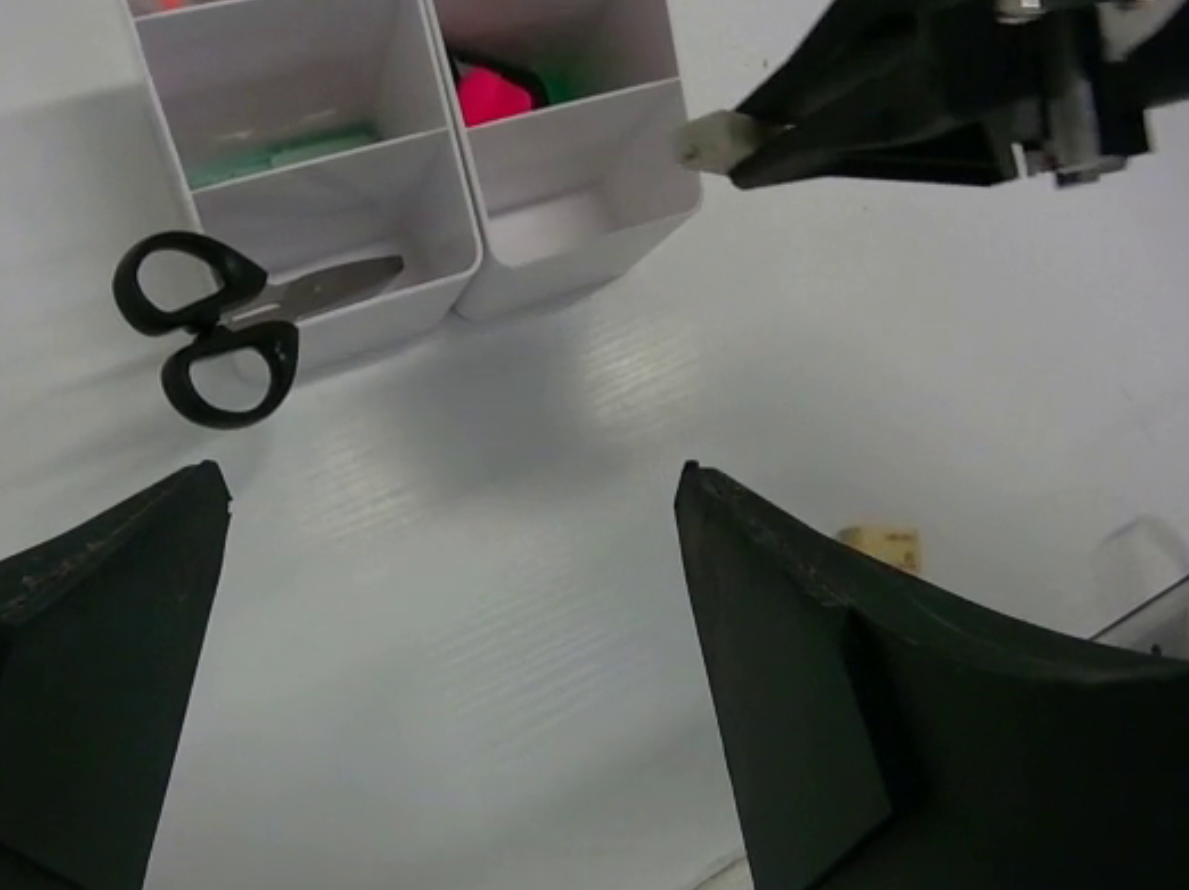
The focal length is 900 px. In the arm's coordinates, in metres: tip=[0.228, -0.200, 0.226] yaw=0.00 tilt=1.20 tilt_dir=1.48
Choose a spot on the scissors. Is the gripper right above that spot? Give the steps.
Scissors: pixel (249, 315)
Where the gripper would land: (335, 592)
Error right in the image ≈ -0.040 m
Error up in the image ≈ 0.084 m
Image right, in the arm's axes = (cos(yaw), sin(yaw)) = (cos(0.00), sin(0.00)) = (1.000, 0.000)
Image up, in the arm's axes = (-sin(yaw), cos(yaw)) = (0.000, 1.000)
Move = error right × image right + error up × image up = -0.040 × (1.000, 0.000) + 0.084 × (0.000, 1.000) = (-0.040, 0.084) m
New position = tip + move = (0.228, -0.200) + (-0.040, 0.084) = (0.188, -0.116) m
Distance to move = √((-0.040)² + 0.084²) = 0.093 m
Lined up (within 0.02 m)? 0.093 ≥ 0.02, so no
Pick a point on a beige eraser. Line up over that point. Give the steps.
Beige eraser: pixel (898, 545)
Where the gripper would land: (335, 592)
Error right in the image ≈ 0.251 m
Error up in the image ≈ 0.023 m
Image right, in the arm's axes = (cos(yaw), sin(yaw)) = (cos(0.00), sin(0.00)) = (1.000, 0.000)
Image up, in the arm's axes = (-sin(yaw), cos(yaw)) = (0.000, 1.000)
Move = error right × image right + error up × image up = 0.251 × (1.000, 0.000) + 0.023 × (0.000, 1.000) = (0.251, 0.023) m
New position = tip + move = (0.228, -0.200) + (0.251, 0.023) = (0.479, -0.177) m
Distance to move = √(0.251² + 0.023²) = 0.252 m
Already lined up (within 0.02 m)? 0.252 ≥ 0.02, so no
